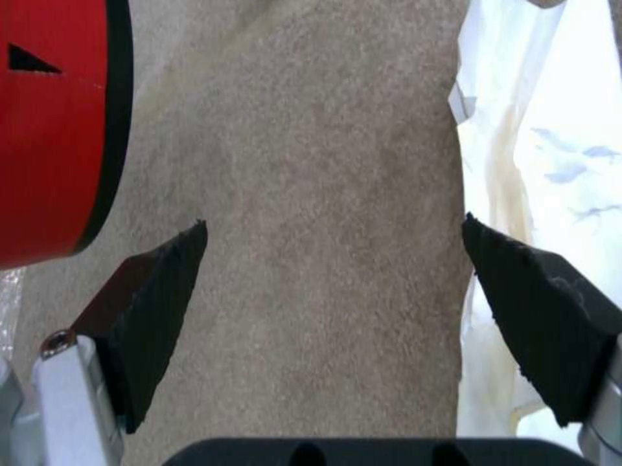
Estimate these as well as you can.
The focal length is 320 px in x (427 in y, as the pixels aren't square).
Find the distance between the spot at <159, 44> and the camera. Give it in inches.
Looks like 16.3 inches.
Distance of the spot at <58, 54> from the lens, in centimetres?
14.8 centimetres, roughly.
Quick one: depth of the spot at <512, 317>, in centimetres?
I'd estimate 9.6 centimetres.
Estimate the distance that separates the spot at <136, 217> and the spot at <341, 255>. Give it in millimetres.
Straight line: 224 millimetres.
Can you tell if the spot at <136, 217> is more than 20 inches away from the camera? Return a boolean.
false
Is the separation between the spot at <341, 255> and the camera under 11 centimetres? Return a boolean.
false
